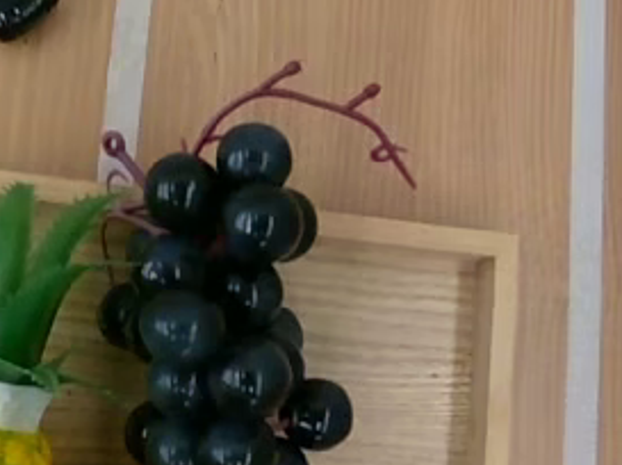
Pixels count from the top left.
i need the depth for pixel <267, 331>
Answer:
25 centimeters
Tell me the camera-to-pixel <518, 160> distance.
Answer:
32 centimeters
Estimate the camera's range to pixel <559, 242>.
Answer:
32 centimeters
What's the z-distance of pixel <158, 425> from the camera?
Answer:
24 centimeters
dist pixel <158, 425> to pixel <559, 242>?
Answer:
16 centimeters
